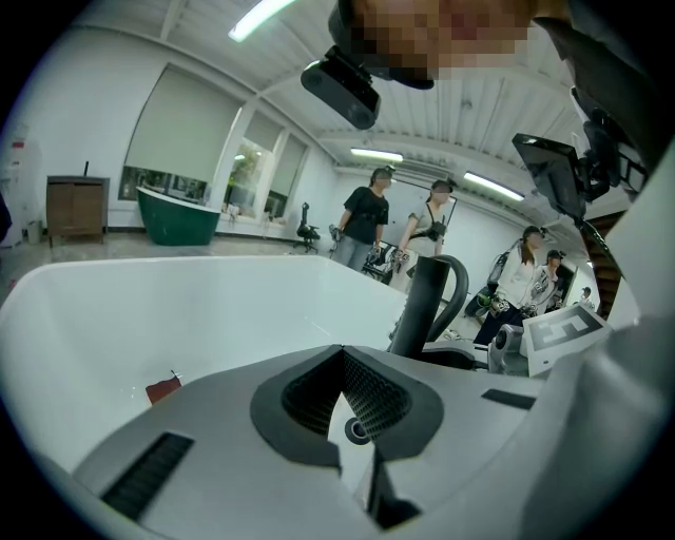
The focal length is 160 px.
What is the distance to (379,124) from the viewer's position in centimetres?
225.7

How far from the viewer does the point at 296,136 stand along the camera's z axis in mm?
2872

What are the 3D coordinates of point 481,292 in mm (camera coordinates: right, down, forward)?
(1516, 266, 1360)

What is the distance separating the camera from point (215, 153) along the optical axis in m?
1.92

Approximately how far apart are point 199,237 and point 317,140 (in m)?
3.24

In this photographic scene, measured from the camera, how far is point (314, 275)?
1053 millimetres

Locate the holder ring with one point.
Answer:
(357, 430)

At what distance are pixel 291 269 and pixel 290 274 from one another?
3.0cm

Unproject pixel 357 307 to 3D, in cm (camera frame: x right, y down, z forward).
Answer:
(11.3, 25.7, 100.8)

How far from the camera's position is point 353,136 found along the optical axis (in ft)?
8.83

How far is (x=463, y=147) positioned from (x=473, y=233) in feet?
6.55

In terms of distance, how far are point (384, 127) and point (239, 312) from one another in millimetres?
3448

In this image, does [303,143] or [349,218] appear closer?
[349,218]

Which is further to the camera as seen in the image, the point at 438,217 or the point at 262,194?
the point at 262,194

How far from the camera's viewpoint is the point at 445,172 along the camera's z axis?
8.703ft

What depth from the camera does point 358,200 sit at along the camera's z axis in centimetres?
144.1

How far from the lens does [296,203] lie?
3792mm

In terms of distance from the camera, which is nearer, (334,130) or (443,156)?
(443,156)
